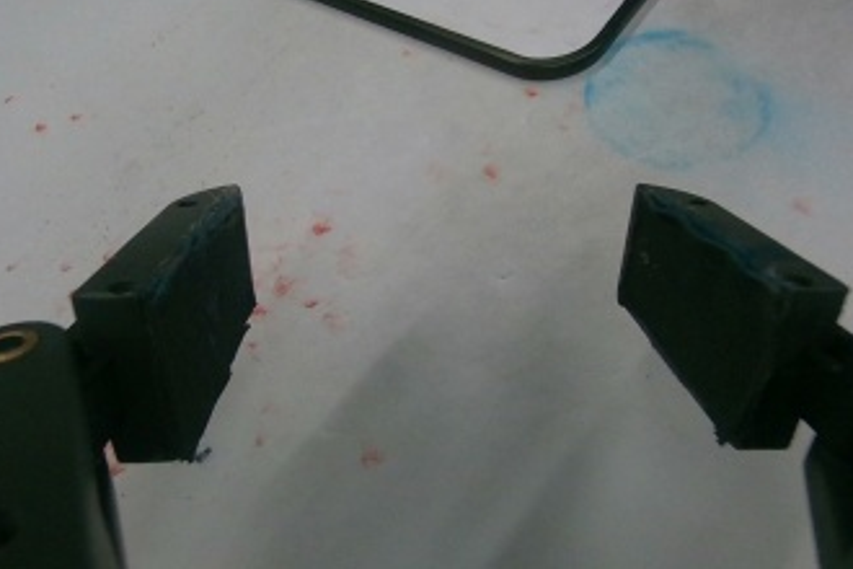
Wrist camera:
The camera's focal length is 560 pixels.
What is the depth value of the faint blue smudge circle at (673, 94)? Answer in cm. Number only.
14.8
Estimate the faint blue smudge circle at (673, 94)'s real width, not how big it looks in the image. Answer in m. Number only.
0.043
